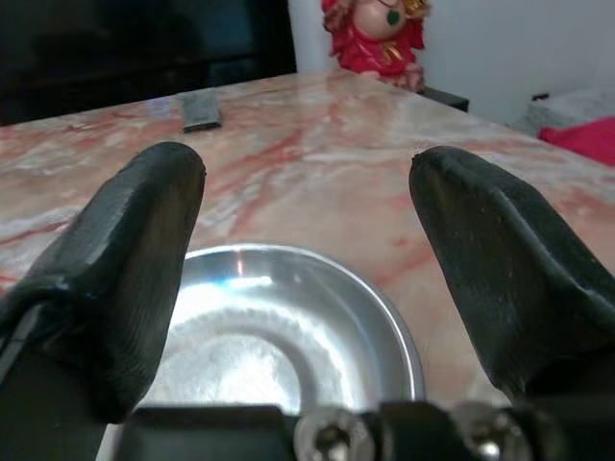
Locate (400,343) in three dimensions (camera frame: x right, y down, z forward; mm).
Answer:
(45, 56, 181)

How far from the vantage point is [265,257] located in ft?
0.77

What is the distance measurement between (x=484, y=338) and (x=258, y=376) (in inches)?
5.94

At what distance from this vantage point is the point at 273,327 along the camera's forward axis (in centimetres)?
21.7

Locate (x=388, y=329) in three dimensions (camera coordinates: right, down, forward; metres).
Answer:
(0.041, 0.052, 0.188)

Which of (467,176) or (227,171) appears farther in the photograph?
(227,171)

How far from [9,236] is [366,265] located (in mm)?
314

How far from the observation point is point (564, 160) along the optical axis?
364 millimetres

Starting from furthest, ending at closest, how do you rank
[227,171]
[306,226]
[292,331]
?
[227,171], [306,226], [292,331]

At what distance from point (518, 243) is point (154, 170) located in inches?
2.54

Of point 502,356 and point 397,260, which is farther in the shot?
point 397,260

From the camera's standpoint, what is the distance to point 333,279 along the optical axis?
21.8 centimetres

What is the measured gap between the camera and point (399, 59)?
3.616 ft

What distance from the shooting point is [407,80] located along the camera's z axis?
1.11m

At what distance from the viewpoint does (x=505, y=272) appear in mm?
63

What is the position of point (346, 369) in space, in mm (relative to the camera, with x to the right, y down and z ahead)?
(20, 72, 190)

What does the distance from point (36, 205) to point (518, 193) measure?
0.45m

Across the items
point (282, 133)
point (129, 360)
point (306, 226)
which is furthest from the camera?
point (282, 133)

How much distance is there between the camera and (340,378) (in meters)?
0.19

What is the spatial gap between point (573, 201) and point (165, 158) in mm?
329

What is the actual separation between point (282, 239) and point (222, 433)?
0.25 metres

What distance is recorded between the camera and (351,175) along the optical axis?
37.3 cm

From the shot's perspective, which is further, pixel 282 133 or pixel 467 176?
pixel 282 133
